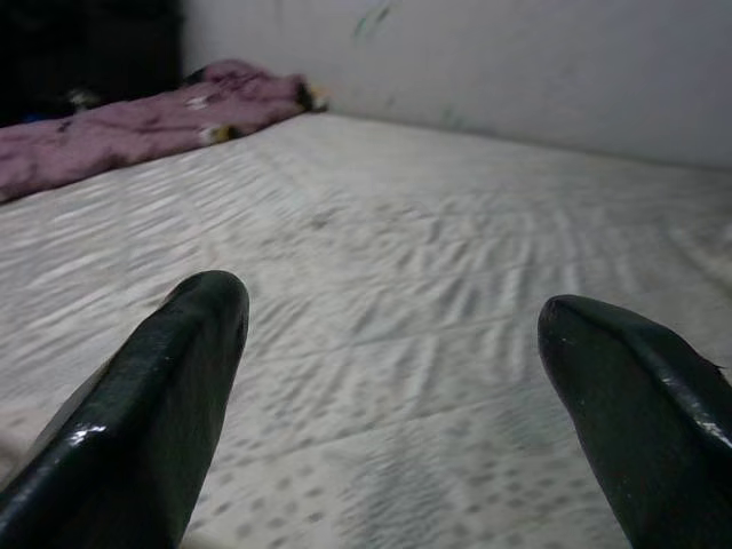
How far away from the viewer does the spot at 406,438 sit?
Its depth is about 13.7 in.

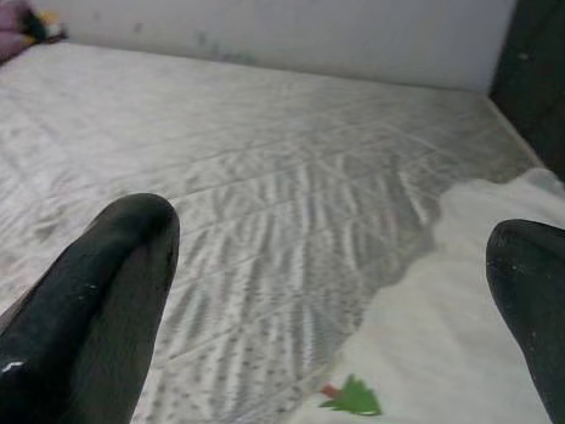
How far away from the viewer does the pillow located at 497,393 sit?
Its depth is about 14.3 in.

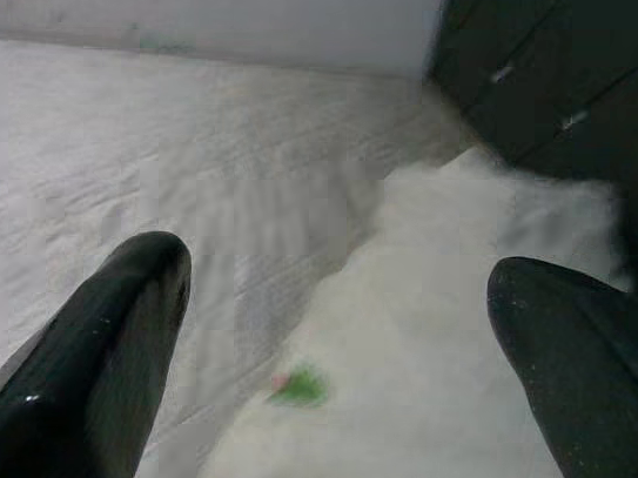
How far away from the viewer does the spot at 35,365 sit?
Its depth is about 2.4 in.

